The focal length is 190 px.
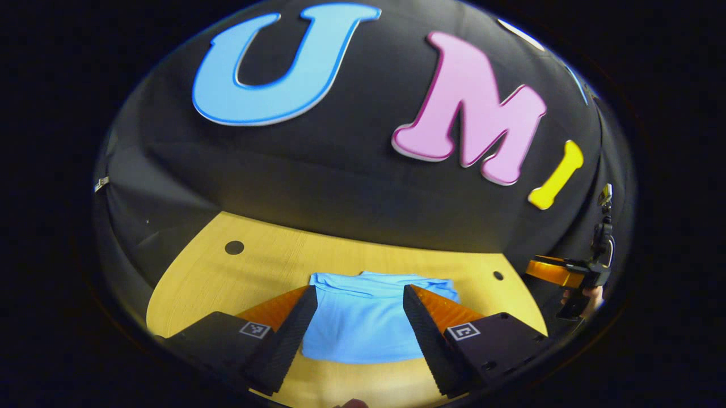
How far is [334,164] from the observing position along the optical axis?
0.303m

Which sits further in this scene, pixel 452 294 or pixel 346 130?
pixel 452 294

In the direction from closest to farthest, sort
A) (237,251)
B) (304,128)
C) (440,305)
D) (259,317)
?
(259,317) < (440,305) < (304,128) < (237,251)

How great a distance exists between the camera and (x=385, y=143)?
0.280m

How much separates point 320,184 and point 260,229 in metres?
0.285

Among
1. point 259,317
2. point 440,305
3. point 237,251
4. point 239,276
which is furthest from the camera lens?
point 237,251

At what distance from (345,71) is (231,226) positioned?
52.8 centimetres

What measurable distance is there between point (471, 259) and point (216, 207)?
2.768 feet

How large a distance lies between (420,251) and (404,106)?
472 mm

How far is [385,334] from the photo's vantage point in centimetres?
27.7

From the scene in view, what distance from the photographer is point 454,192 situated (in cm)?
35.8

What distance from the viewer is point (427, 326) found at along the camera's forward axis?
7.8cm

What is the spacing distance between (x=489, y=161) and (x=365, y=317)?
1.468 ft

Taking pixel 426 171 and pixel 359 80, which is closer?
pixel 359 80

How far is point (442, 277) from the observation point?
1.485ft

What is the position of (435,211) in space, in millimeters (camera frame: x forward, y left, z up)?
(399, -172, -8)

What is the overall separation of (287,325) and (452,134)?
35.4cm

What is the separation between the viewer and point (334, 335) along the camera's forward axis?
25.9 cm

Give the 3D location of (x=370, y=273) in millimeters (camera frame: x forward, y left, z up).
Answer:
(422, -19, -185)

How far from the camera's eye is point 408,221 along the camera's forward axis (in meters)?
0.424

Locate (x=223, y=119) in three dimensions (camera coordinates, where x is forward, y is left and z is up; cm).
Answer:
(21.3, 24.7, 18.0)

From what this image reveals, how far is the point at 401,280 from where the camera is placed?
0.416m

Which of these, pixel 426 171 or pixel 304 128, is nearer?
pixel 304 128
